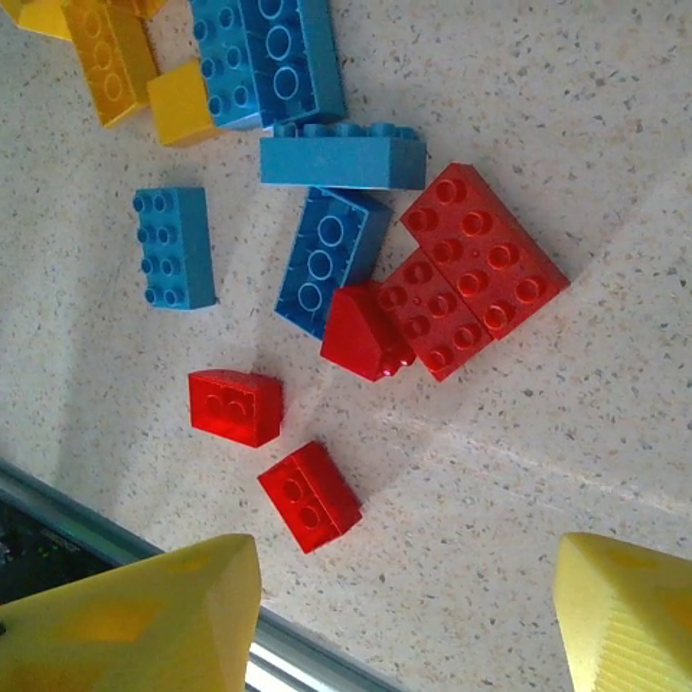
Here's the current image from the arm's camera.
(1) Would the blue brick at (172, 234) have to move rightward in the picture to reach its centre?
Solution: yes
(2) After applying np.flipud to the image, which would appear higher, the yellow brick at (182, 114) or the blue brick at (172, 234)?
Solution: the blue brick
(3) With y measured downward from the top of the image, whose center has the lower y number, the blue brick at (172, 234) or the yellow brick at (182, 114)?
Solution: the yellow brick
